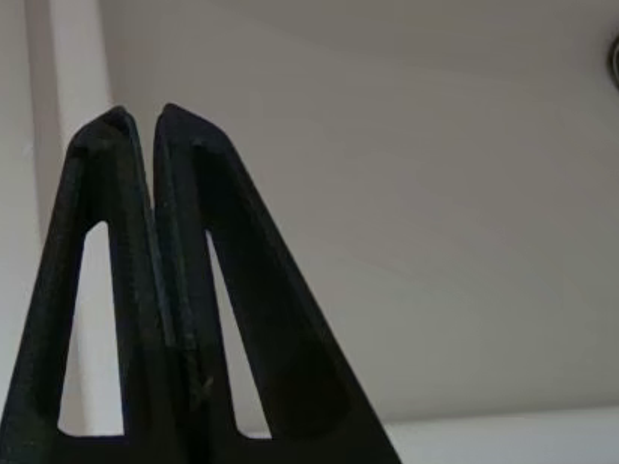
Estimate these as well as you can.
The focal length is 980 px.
> What's the depth to the sink basin at pixel 448,230? Reply in plain English.
0.425 m.
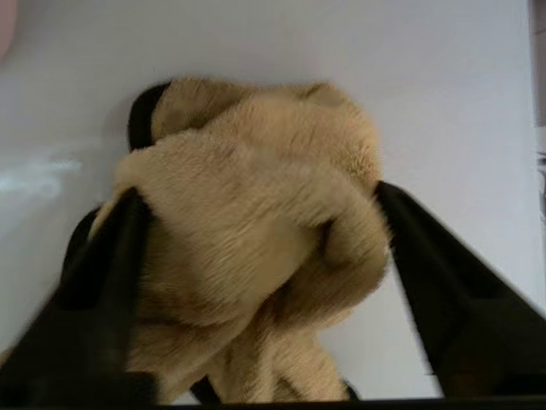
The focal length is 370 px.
> What's the depth to the point at 431,94? Reply in plain English.
0.202 m.
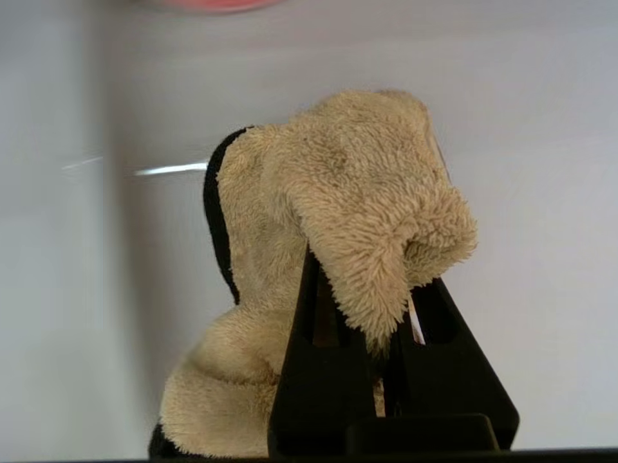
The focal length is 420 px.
> What's the depth to the point at 170,205? Reply in plain English.
0.256 m.
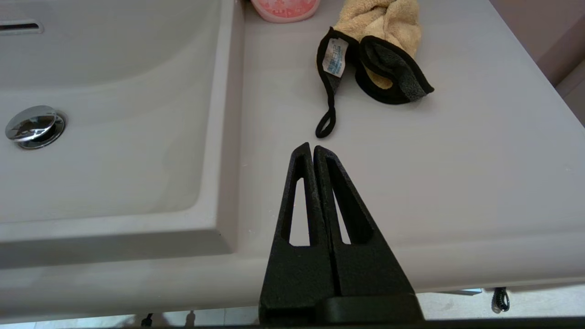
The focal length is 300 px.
> What's the depth to the towel at pixel 388,27? Reply in plain English.
0.323 m.
